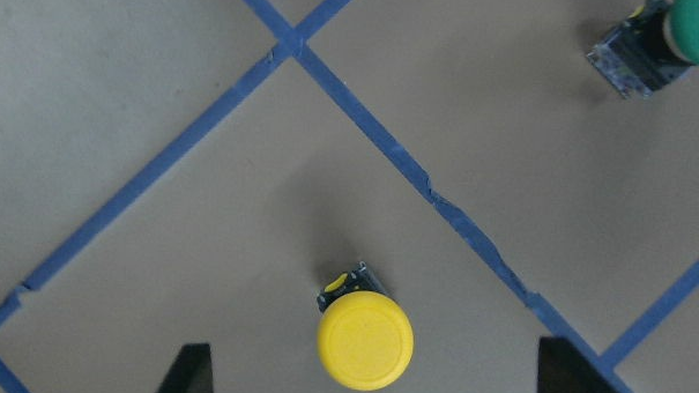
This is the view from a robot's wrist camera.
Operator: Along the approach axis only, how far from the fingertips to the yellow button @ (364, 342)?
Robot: 7.4 cm forward.
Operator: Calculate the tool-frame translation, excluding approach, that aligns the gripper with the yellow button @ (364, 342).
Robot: 0.2 cm right / 3.2 cm down.
